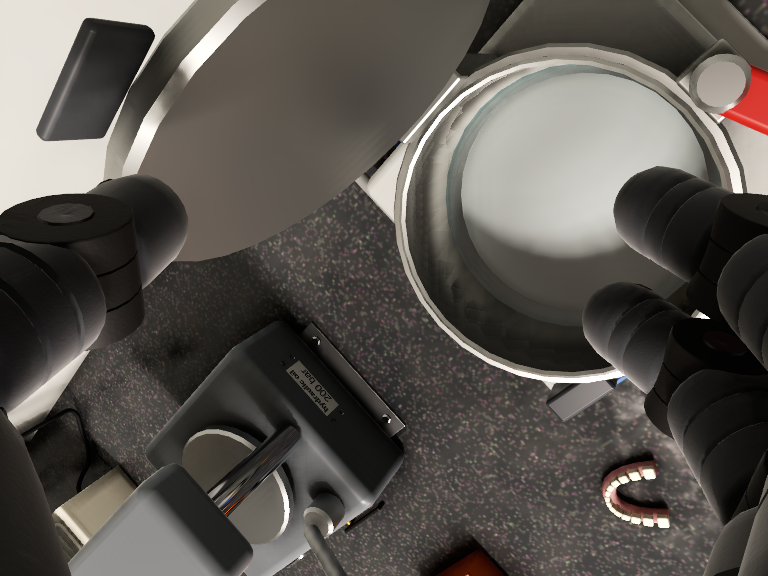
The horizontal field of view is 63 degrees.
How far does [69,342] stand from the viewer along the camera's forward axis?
0.358 feet

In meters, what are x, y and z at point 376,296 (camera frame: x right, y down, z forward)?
(-0.007, 0.008, 0.607)

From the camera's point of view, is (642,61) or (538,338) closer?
(642,61)

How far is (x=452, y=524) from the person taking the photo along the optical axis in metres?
0.66

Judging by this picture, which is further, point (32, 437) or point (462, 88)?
point (32, 437)

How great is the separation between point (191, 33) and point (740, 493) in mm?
164

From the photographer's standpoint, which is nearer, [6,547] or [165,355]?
[6,547]

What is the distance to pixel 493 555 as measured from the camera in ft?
2.12

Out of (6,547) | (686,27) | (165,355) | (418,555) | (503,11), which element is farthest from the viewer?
(165,355)

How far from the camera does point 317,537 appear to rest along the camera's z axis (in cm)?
54.5

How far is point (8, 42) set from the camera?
0.34m

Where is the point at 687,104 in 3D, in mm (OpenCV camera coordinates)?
(144, -87, 297)

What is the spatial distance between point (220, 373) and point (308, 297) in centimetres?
11.5

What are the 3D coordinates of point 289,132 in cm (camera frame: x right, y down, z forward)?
(-3.6, -6.0, 23.9)

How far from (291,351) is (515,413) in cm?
22.8

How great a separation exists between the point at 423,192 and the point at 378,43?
6.83 inches

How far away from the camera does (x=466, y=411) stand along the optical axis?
1.983 feet

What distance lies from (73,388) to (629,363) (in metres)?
0.88

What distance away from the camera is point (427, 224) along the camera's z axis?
1.348 feet

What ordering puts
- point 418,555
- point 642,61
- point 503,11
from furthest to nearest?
point 418,555 > point 503,11 > point 642,61

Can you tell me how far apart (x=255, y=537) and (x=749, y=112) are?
564 millimetres

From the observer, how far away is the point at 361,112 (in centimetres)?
27.0

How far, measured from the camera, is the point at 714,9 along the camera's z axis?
41.8cm
